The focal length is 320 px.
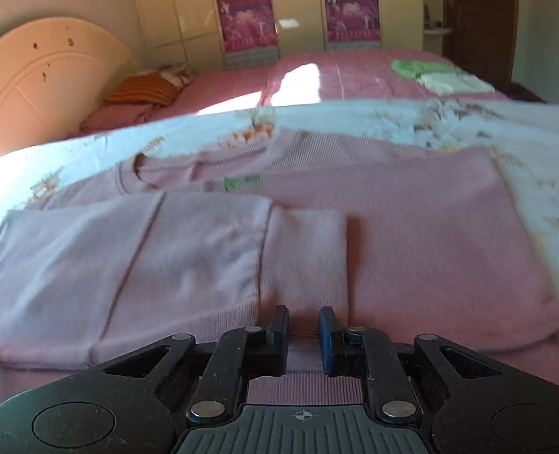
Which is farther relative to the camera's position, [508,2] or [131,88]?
[508,2]

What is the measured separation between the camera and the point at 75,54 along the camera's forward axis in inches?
50.22

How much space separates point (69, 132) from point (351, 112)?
4.983ft

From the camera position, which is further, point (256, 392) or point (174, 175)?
point (174, 175)

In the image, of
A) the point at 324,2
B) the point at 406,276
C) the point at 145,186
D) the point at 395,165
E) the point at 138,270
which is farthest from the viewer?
the point at 324,2

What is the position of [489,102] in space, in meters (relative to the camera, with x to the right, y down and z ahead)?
(0.283, -0.176, 0.354)

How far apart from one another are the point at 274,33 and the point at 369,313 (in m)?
2.401

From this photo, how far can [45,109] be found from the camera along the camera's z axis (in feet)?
3.705

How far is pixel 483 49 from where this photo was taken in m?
2.306

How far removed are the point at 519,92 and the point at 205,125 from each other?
3.421 metres

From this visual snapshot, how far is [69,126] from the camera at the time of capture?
1.313m

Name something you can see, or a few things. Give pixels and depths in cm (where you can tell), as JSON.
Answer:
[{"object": "pink cover", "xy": [347, 75], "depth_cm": 127.6}, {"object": "curved headboard", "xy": [34, 84]}, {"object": "dark door", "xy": [478, 1], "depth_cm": 200.7}]

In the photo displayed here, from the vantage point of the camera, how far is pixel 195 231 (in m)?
0.236

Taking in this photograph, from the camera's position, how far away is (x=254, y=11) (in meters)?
1.962

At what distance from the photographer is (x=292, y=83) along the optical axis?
1.278 metres

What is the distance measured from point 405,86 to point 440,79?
169 mm

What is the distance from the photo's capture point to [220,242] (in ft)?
0.739

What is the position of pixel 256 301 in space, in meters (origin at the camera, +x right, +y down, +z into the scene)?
(-0.014, 0.043, 0.183)
